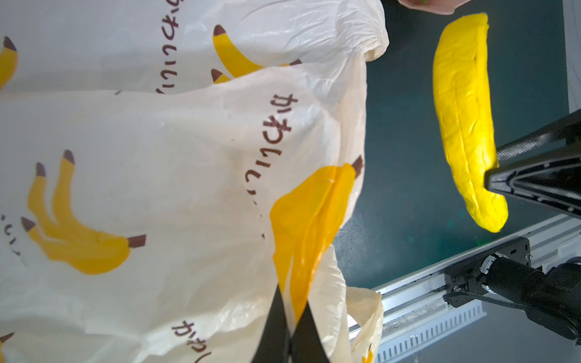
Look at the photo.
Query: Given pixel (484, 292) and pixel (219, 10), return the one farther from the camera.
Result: pixel (484, 292)
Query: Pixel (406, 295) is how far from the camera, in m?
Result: 0.370
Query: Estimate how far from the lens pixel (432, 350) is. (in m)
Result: 0.393
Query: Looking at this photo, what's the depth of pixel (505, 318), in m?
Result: 0.433
